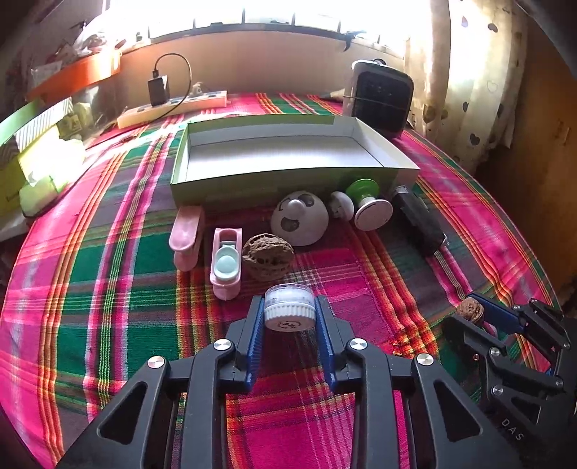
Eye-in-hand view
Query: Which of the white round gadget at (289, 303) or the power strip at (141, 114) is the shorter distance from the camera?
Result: white round gadget
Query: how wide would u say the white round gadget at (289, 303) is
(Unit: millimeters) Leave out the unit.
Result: 25
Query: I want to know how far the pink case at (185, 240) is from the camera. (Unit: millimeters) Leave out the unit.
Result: 128
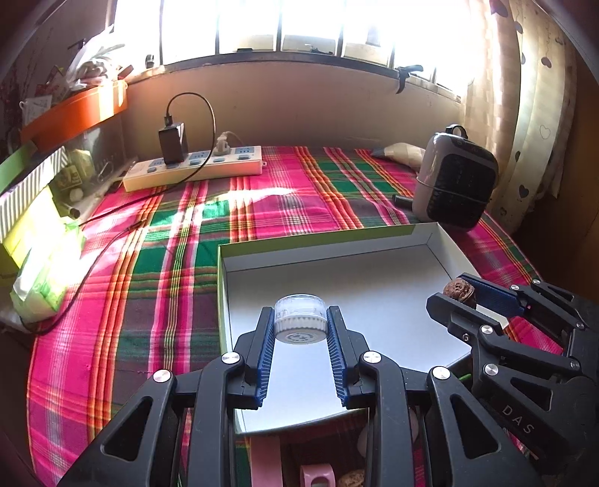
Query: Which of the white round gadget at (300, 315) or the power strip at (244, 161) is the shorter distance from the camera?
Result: white round gadget
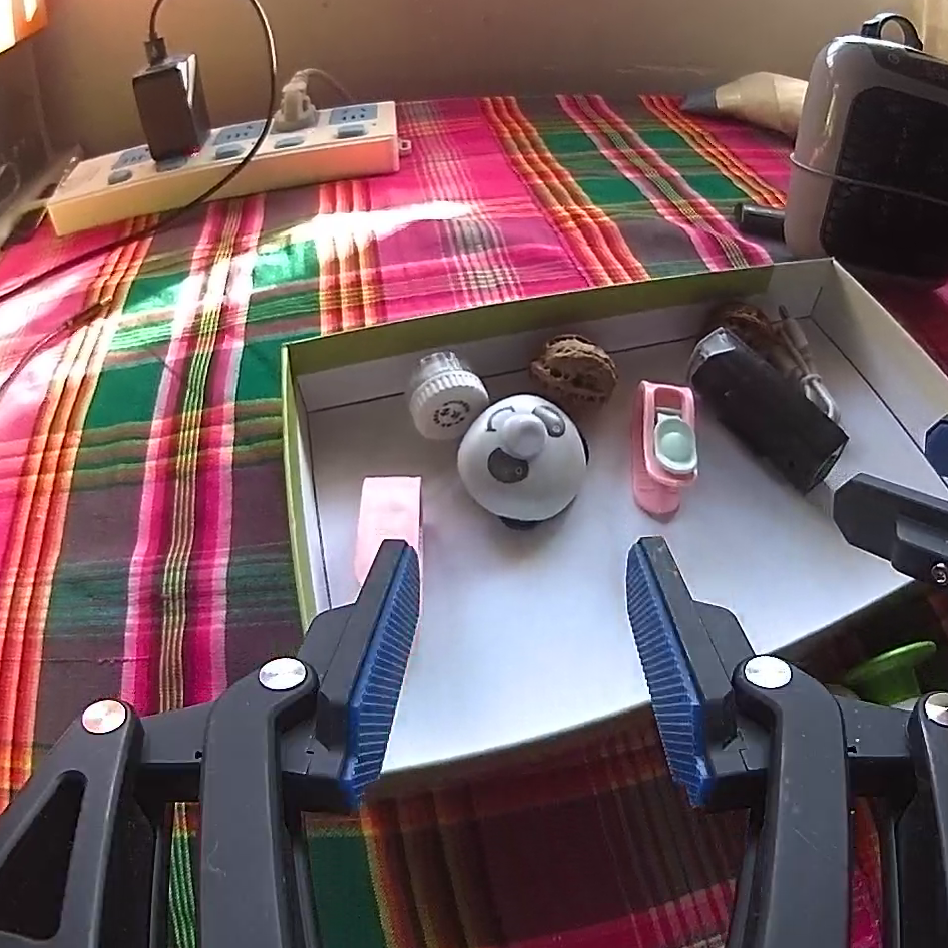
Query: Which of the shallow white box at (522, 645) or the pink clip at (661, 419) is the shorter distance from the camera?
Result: shallow white box
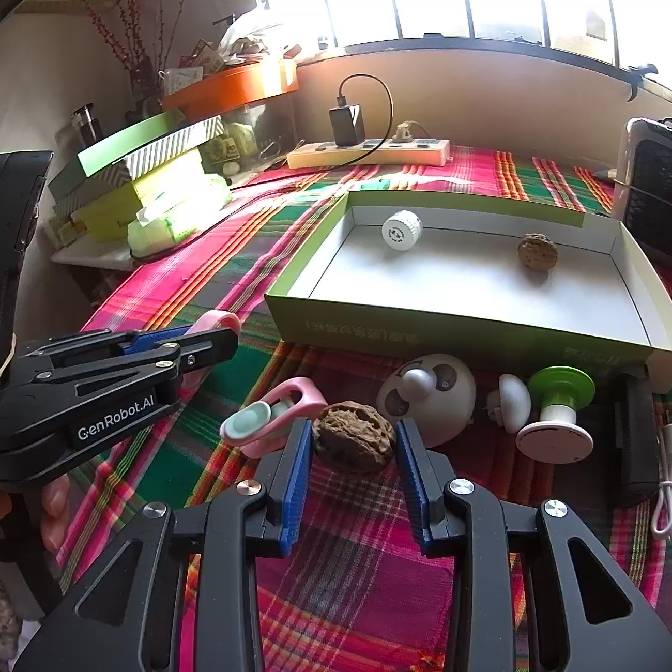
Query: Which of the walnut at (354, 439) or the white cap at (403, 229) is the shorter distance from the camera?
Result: walnut
